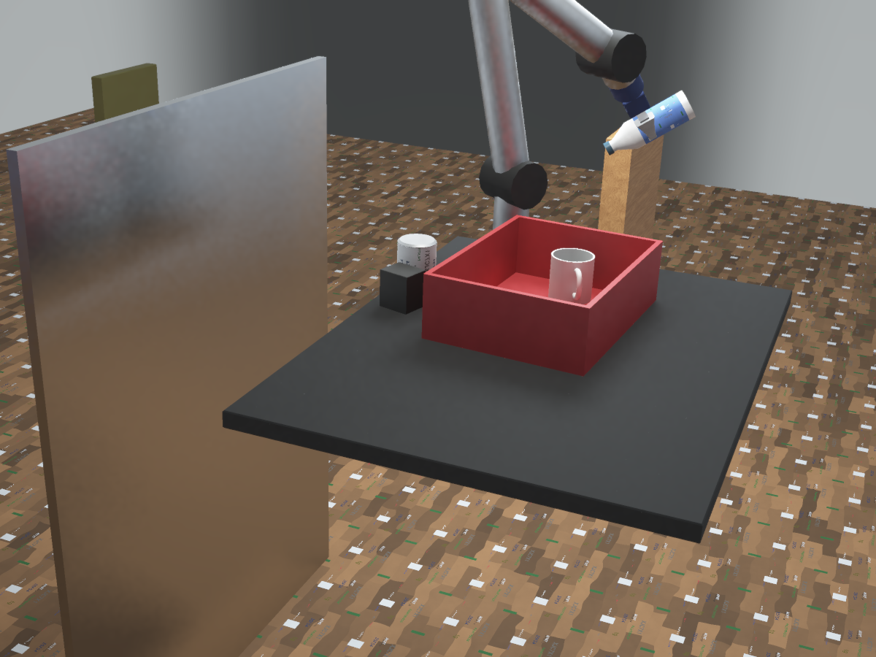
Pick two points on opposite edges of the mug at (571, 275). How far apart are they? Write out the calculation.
Real size ≈ 8.0 cm
Edge pixels: (549, 273), (592, 277)
Apparent size = sqrt((592 - 549)^2 + (277 - 273)^2) = 43 px
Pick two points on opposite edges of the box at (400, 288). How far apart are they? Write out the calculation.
Real size ≈ 9.1 cm
Edge pixels: (399, 312), (403, 263)
Apparent size = sqrt((403 - 399)^2 + (312 - 263)^2) = 49 px
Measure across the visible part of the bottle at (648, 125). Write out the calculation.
Real size ≈ 20.2 cm
Edge pixels: (606, 149), (689, 103)
Apparent size = sqrt((689 - 606)^2 + (149 - 103)^2) = 95 px
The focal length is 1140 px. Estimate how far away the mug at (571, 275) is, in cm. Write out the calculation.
Distance from the camera = focal length * real size / apparent size = 1140 * 8.0 / 43 = 212.1 cm
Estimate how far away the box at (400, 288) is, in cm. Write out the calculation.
Distance from the camera = focal length * real size / apparent size = 1140 * 9.1 / 49 = 211.7 cm
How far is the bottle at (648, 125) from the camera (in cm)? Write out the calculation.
Distance from the camera = focal length * real size / apparent size = 1140 * 20.2 / 95 = 242.4 cm
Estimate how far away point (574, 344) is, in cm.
185.2
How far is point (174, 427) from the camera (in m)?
2.204
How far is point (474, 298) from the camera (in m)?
1.909
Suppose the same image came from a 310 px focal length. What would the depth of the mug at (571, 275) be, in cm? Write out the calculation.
Distance from the camera = focal length * real size / apparent size = 310 * 8.0 / 43 = 57.7 cm
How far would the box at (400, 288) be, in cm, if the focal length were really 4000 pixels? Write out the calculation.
Distance from the camera = focal length * real size / apparent size = 4000 * 9.1 / 49 = 742.9 cm
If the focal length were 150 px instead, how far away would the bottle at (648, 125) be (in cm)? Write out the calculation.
Distance from the camera = focal length * real size / apparent size = 150 * 20.2 / 95 = 31.9 cm
